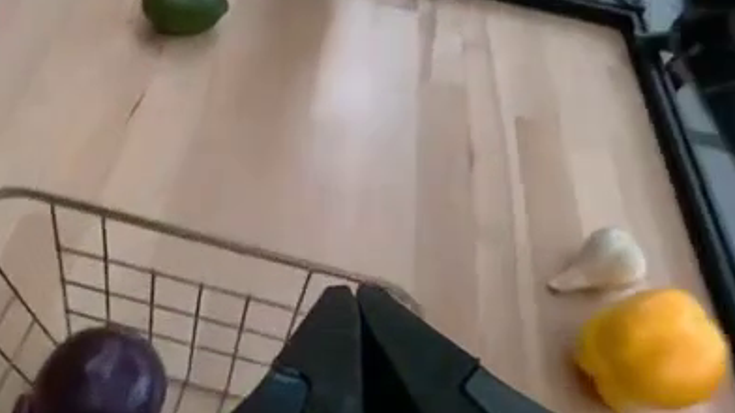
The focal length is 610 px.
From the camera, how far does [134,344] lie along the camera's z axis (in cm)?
31.5

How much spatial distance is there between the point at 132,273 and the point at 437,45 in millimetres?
412

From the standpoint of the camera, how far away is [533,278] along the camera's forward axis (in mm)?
487

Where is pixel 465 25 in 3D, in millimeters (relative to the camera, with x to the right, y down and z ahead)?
(106, -200, 700)

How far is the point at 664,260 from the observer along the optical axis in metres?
0.54

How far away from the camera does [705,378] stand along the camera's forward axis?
0.39 metres

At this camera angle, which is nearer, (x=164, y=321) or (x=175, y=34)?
(x=164, y=321)

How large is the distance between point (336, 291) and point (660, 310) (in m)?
0.36

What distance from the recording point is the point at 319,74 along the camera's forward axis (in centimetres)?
58.2

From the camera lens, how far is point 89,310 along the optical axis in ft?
1.21

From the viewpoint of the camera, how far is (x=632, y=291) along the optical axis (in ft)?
1.65

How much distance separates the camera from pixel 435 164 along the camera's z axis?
21.33 inches

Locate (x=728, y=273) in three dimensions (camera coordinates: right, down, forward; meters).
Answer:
(0.286, 0.054, 0.524)

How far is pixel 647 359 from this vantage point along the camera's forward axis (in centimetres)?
38.7

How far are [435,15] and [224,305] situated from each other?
0.44 metres

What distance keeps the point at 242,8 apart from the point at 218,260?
0.31 meters

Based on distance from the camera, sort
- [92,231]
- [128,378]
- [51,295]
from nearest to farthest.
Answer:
1. [128,378]
2. [51,295]
3. [92,231]

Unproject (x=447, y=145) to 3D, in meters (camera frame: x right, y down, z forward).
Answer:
(0.069, -0.054, 0.562)

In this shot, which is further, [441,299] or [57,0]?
[57,0]

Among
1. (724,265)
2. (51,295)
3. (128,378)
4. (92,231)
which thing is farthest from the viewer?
(724,265)

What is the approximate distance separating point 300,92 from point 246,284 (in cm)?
21.4

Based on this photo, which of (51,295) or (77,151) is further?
(77,151)
